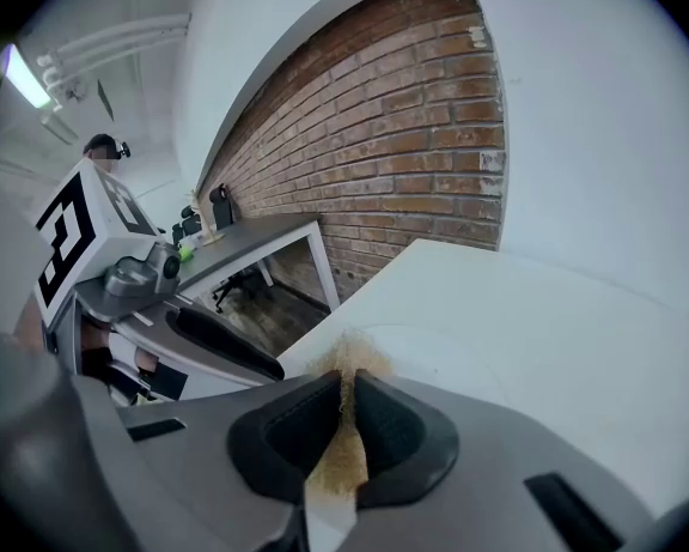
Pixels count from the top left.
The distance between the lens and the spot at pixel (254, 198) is 1.22m.
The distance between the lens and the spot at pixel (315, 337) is 0.18m.
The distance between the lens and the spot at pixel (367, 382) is 0.08m.
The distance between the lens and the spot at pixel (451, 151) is 0.35m.
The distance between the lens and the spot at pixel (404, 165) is 0.45m.
